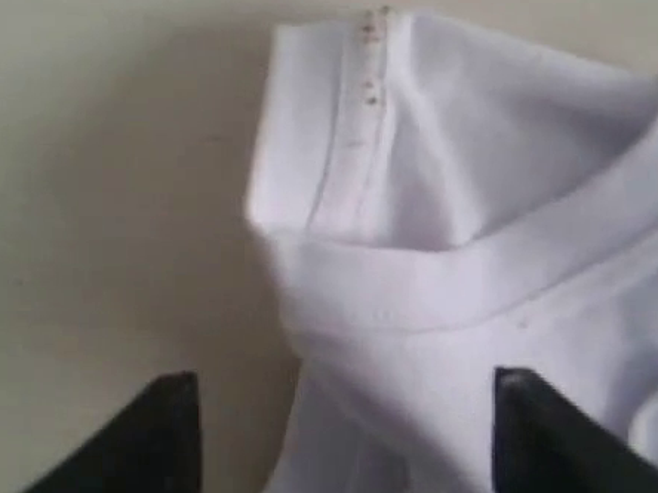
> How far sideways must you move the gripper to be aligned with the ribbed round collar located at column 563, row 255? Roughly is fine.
6 cm to the right
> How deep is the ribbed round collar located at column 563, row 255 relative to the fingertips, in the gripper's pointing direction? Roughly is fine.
roughly 8 cm
